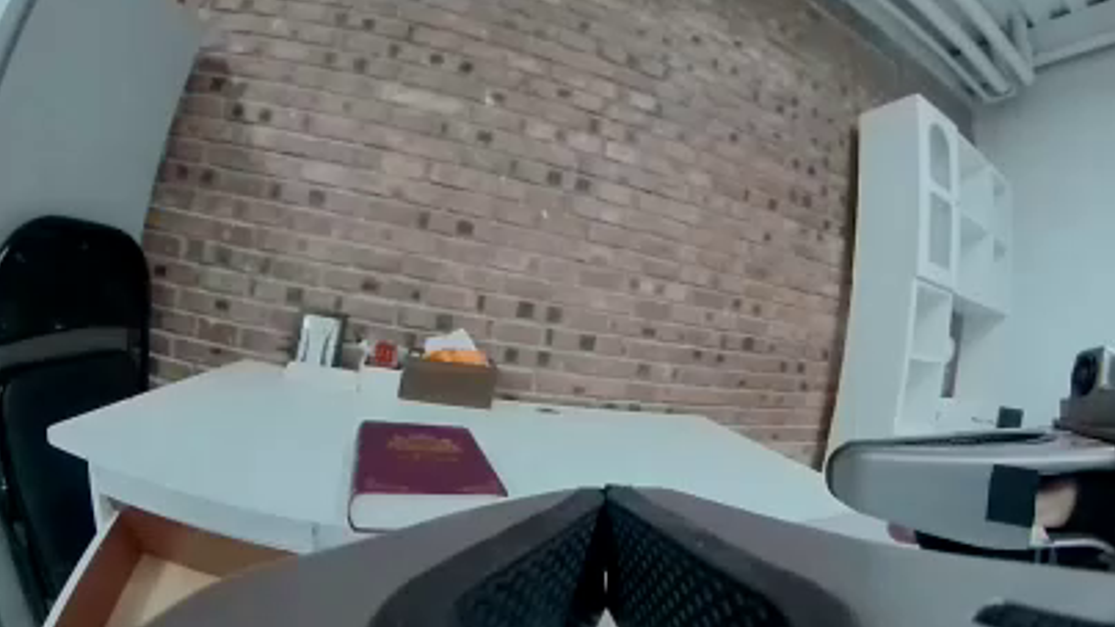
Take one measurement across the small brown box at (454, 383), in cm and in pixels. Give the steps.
Actual size ≈ 19.4 cm
Edges: (401, 377), (491, 388)
Size in the image = √((491 - 401)² + (388 - 377)²) = 91 px
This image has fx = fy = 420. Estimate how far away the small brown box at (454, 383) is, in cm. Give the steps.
Depth = focal length × actual size / size in the image = 420 × 19.4 / 91 = 89.5 cm
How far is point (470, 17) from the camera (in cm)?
99.8
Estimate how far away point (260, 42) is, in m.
0.801
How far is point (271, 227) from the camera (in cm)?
82.2
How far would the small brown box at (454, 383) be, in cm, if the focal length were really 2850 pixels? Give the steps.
Depth = focal length × actual size / size in the image = 2850 × 19.4 / 91 = 607.6 cm
